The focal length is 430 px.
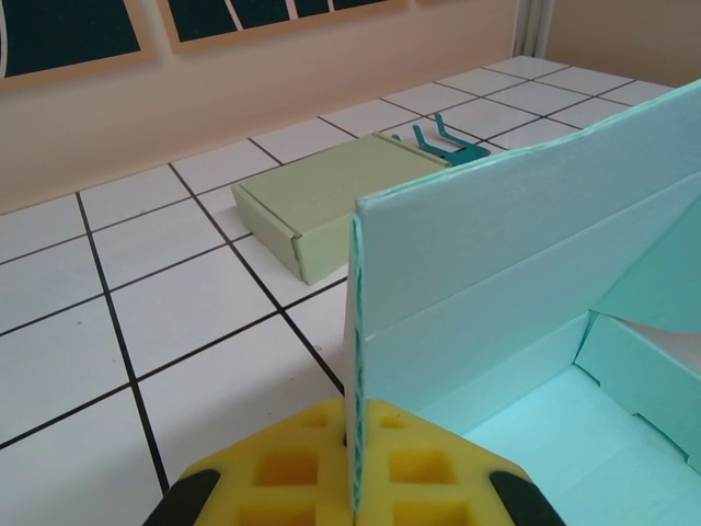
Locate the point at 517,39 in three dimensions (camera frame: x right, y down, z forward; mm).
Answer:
(294, -392, 747)

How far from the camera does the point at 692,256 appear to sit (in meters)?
0.165

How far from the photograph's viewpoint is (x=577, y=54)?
0.701m

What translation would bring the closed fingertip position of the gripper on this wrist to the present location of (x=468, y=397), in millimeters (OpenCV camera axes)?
(47, 19, 82)

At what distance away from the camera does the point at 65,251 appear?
37.4 cm

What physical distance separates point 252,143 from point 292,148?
5.7cm

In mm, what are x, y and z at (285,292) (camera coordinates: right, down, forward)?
(-45, 19, 310)

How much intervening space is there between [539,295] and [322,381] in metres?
0.146

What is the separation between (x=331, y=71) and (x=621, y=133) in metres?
0.562

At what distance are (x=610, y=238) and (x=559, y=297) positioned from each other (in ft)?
0.089

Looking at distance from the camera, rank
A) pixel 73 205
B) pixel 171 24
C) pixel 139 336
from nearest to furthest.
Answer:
pixel 139 336 < pixel 73 205 < pixel 171 24

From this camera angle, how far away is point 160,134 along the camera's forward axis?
1.681 ft

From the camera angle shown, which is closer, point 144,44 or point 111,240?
point 111,240

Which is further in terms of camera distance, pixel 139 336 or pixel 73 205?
pixel 73 205

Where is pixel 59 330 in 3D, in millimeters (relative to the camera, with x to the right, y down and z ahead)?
(-201, 45, 298)

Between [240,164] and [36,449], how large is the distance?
330mm

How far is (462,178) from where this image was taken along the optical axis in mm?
69

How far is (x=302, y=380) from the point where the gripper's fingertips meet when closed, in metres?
0.162

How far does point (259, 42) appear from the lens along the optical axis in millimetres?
524

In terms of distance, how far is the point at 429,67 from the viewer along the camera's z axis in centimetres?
67.8

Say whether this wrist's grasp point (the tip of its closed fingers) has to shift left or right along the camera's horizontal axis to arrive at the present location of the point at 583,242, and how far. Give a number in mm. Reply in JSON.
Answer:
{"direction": "right", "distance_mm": 66}

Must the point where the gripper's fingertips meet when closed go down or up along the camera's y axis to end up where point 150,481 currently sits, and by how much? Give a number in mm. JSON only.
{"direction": "down", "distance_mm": 72}

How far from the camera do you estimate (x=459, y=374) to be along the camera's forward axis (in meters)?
0.149

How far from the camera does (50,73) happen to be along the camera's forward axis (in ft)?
1.415

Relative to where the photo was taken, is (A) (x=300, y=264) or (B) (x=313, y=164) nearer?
(A) (x=300, y=264)

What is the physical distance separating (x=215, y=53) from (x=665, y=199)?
50.1cm

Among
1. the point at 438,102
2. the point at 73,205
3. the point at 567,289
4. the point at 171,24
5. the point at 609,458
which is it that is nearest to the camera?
the point at 567,289
